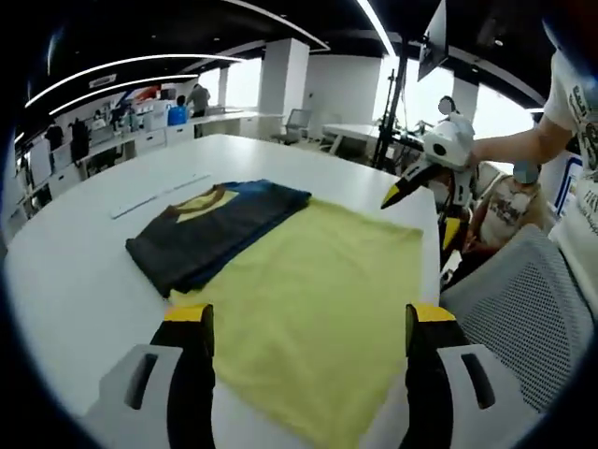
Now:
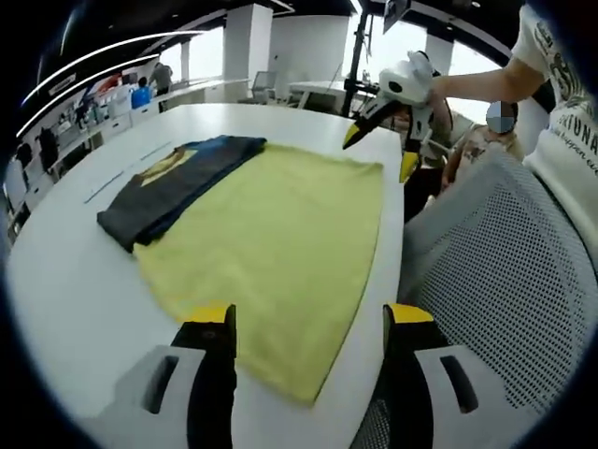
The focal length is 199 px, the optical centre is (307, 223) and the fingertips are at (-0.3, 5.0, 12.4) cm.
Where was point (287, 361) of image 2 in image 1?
[328, 422]
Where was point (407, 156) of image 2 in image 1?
[449, 223]
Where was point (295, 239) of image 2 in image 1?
[340, 310]
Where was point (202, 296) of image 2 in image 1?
[247, 356]
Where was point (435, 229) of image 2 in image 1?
[469, 301]
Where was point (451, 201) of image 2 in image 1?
[487, 276]
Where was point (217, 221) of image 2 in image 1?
[263, 282]
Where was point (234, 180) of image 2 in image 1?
[278, 235]
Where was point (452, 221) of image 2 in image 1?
[486, 294]
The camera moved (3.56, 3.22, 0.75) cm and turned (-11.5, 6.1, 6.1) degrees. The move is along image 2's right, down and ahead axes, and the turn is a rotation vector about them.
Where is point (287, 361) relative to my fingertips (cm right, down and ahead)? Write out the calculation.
Same point in image 1: (328, 422)
Lens distortion: too large to triangulate
Estimated depth ~ 12.3 cm
Right of the camera ~ -1.5 cm
Down from the camera ~ 10.4 cm
From the fingertips = (right, down, depth) - fingertips = (-1.5, 10.4, 12.3) - (-0.3, 5.0, 12.4) = (-1.2, 5.4, -0.1) cm
Between the fingers? no
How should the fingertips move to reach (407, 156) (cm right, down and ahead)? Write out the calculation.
Same point in image 1: (449, 223)
Lens distortion: too large to triangulate
Estimated depth ~ 25.7 cm
Right of the camera ~ 14.9 cm
Down from the camera ~ -9.9 cm
From the fingertips = (right, down, depth) - fingertips = (14.9, -9.9, 25.7) - (-0.3, 5.0, 12.4) = (15.2, -14.9, 13.3) cm
Between the fingers? no
